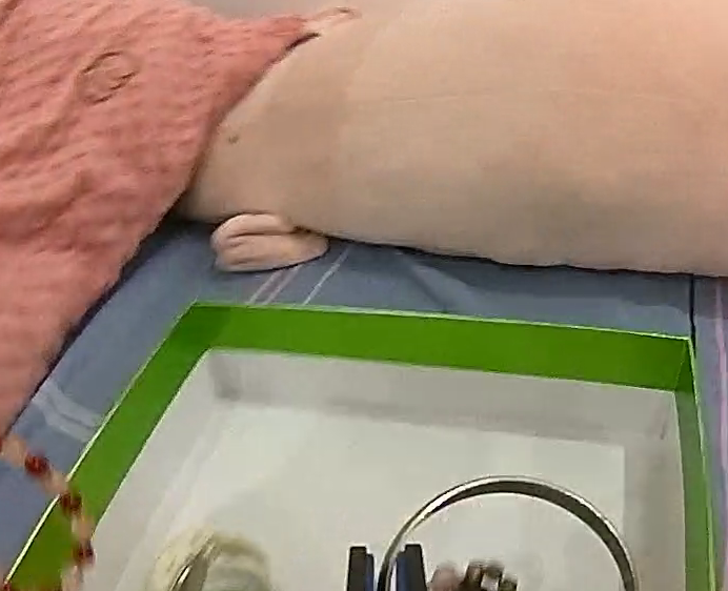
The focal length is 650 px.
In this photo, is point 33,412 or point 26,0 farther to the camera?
point 26,0

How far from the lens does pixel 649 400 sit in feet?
1.011

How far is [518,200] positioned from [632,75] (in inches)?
4.62

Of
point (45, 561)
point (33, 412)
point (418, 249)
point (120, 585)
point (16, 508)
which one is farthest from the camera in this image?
point (418, 249)

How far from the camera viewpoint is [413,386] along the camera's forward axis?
34.9cm

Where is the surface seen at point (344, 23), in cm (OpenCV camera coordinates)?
(-2.0, -26.3, 58.5)

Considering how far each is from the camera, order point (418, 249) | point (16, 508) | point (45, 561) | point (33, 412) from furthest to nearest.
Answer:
1. point (418, 249)
2. point (33, 412)
3. point (16, 508)
4. point (45, 561)

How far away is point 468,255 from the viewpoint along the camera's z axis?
0.474 meters

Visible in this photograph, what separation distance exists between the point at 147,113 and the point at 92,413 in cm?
25.3

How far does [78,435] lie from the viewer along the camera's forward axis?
15.51 inches

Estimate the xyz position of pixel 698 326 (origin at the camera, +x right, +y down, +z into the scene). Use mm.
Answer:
(228, 15, 403)

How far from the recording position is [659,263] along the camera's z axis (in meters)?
0.420

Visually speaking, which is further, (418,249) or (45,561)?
(418,249)

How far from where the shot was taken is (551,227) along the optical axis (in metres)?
0.425

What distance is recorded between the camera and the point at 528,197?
0.419 metres

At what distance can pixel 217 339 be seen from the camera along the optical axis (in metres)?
0.373

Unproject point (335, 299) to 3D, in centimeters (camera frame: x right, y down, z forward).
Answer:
(-2.1, 0.2, 47.7)

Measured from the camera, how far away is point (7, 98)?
0.485 metres

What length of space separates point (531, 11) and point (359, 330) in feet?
0.916

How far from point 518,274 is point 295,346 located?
190 millimetres

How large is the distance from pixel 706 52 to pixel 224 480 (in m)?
0.407

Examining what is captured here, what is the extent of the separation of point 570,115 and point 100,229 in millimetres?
362

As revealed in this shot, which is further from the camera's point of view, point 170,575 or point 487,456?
point 487,456
